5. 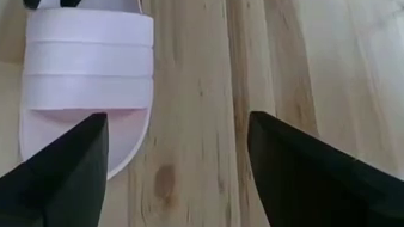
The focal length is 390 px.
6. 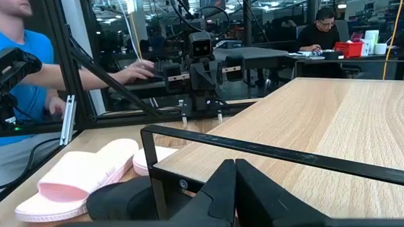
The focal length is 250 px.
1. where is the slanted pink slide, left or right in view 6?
left
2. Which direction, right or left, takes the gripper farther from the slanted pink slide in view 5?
right
